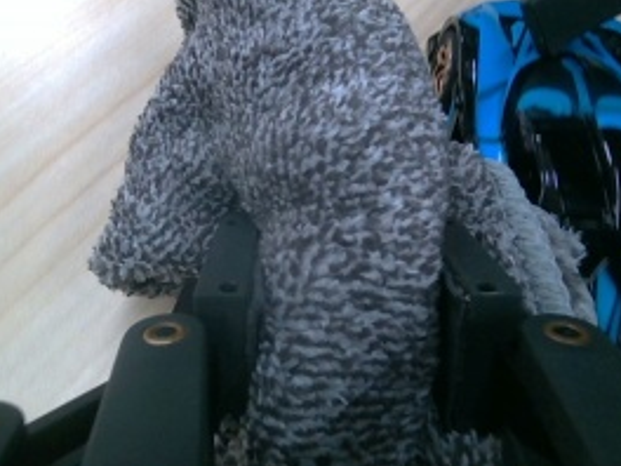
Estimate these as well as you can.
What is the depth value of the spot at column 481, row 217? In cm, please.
8.9 centimetres
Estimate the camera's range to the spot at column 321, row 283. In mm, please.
65 millimetres
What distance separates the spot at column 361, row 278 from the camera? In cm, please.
6.4 centimetres
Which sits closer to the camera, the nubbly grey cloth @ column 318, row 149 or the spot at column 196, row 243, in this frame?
The nubbly grey cloth @ column 318, row 149
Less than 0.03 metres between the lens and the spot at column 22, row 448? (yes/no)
No
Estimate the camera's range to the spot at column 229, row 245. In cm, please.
8.0 centimetres
